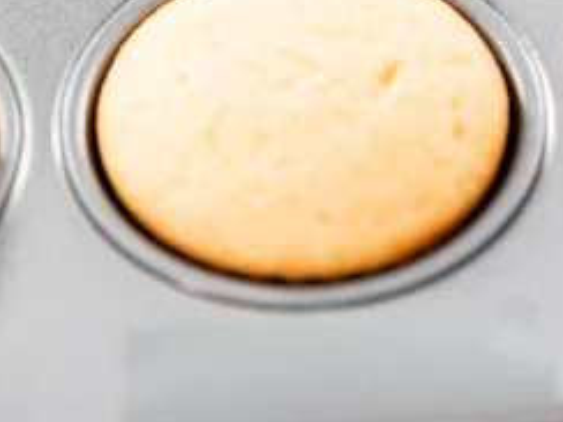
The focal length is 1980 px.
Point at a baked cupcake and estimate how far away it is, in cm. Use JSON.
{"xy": [303, 123], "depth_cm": 31.8}
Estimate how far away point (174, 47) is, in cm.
32.9
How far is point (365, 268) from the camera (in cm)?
31.1
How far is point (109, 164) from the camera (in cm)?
32.3
